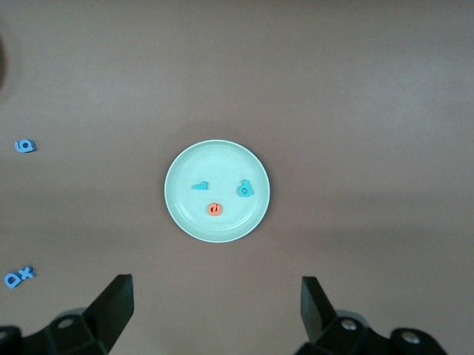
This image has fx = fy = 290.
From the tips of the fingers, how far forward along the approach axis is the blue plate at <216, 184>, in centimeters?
Around 39.7 cm

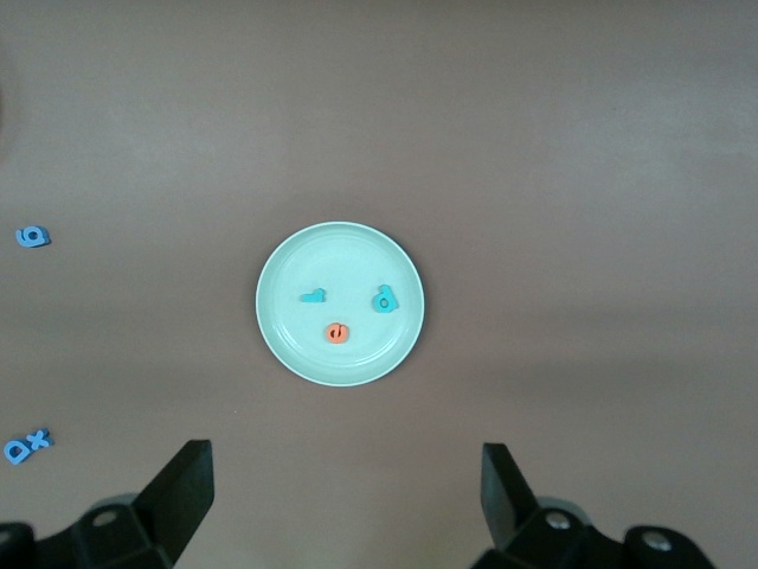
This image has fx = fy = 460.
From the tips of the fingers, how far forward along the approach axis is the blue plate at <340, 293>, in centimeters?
Around 39.8 cm

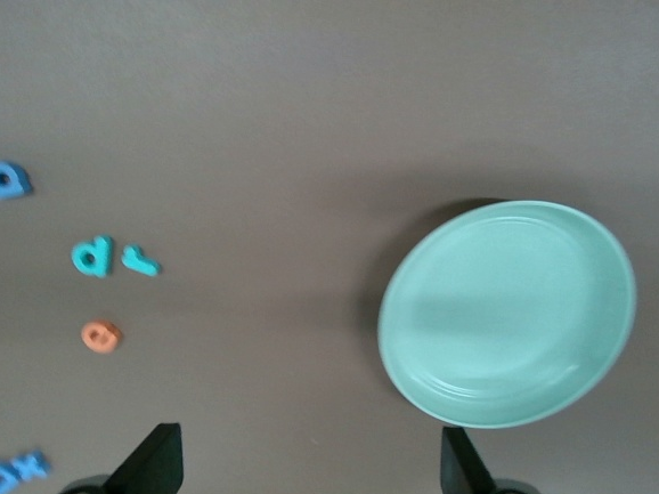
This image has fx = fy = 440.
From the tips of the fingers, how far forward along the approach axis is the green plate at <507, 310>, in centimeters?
Around 19.7 cm

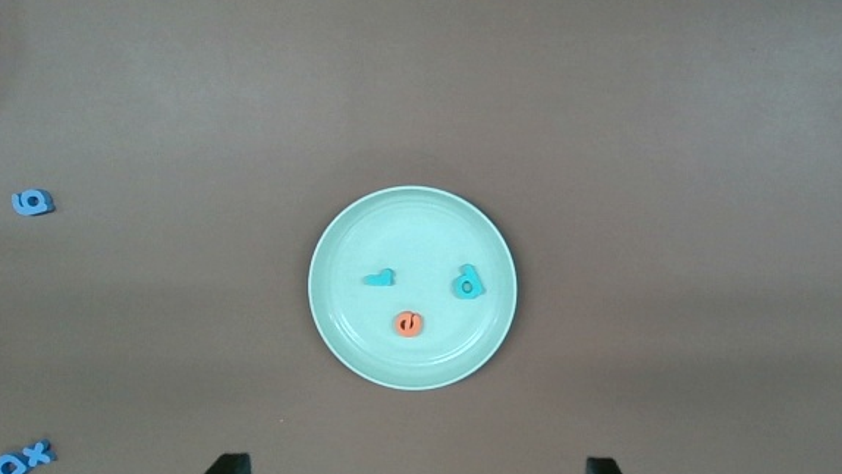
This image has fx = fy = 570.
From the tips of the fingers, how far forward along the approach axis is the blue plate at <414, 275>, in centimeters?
Around 39.8 cm

